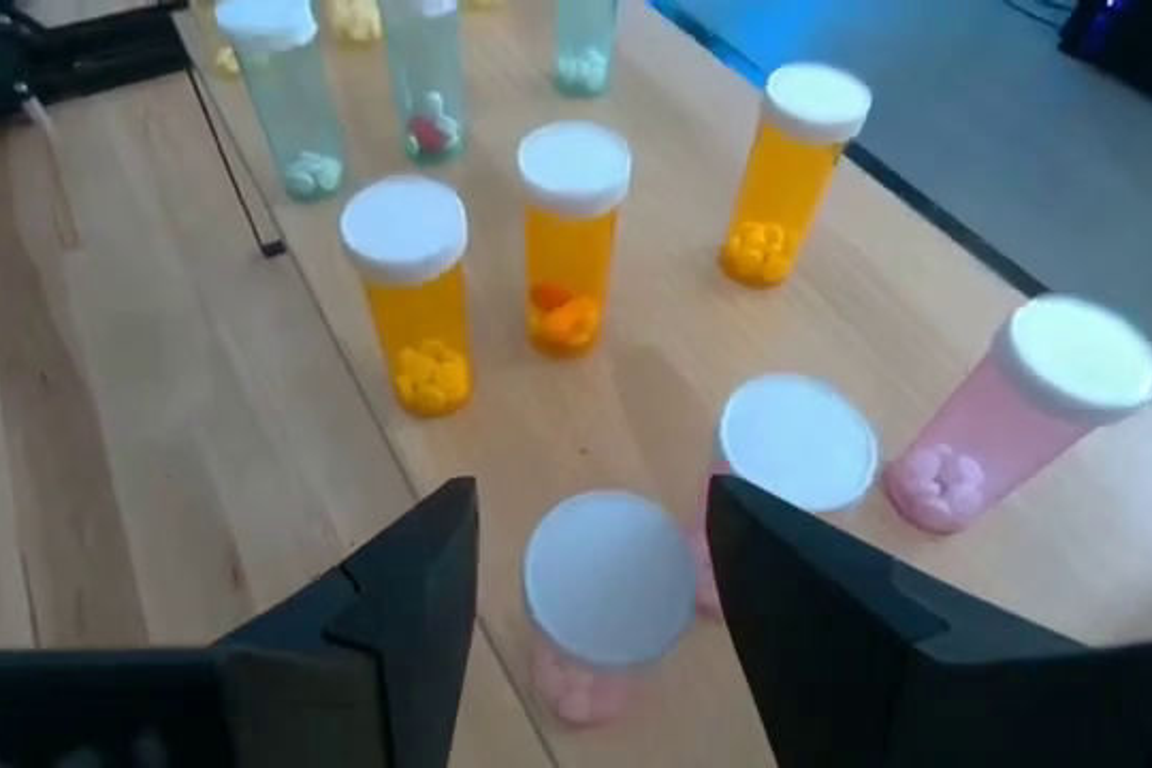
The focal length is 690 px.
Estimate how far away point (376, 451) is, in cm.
34.8
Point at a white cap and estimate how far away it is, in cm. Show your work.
Pixel: (404, 220)
Opposite edges: (342, 230), (466, 230)
Size in pixels = 466 - 342 = 124 px
Actual size ≈ 2.6 cm
Distance from the camera = focal length * actual size / size in pixels = 690 * 2.6 / 124 = 14.5 cm
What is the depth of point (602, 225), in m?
0.161
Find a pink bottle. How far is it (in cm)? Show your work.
Pixel: (1067, 374)
Opposite edges: (981, 363), (1048, 462)
Size in pixels = sqrt((1048 - 981)^2 + (462 - 363)^2) = 120 px
Actual size ≈ 2.6 cm
Distance from the camera = focal length * actual size / size in pixels = 690 * 2.6 / 120 = 14.9 cm
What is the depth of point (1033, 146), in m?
1.884
